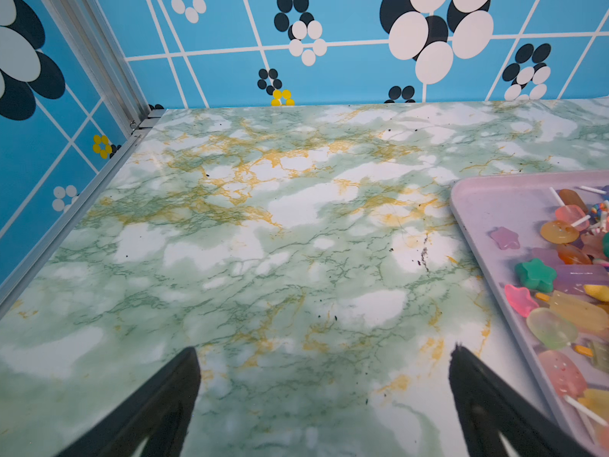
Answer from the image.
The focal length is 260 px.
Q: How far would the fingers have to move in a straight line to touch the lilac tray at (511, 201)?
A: 25.0 centimetres
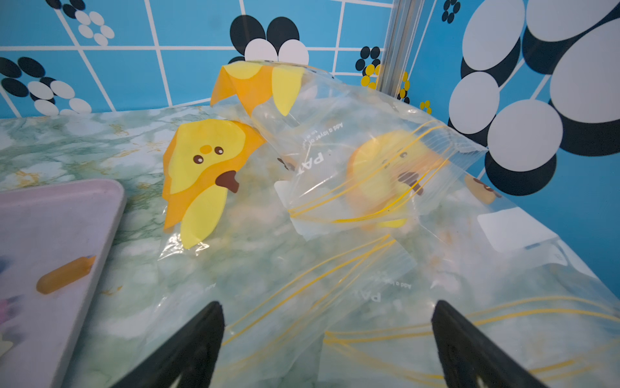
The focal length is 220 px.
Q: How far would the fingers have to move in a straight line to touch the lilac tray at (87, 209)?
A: 24.3 centimetres
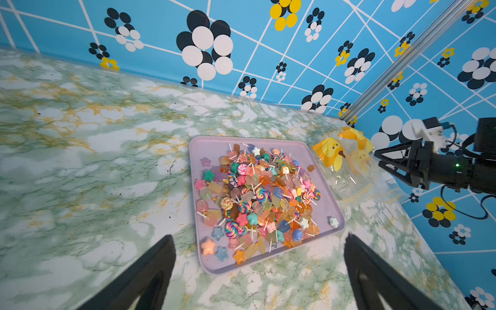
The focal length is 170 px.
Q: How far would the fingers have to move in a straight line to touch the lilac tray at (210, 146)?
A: 35.7 centimetres
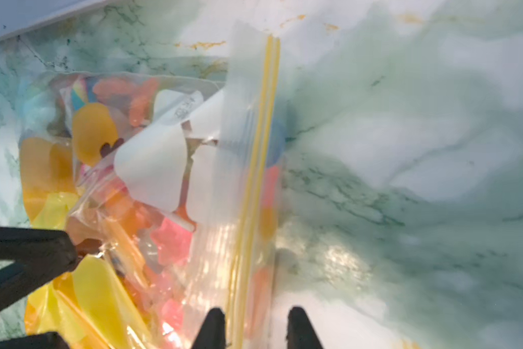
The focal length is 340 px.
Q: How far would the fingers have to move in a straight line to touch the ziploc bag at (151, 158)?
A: 7.0 centimetres
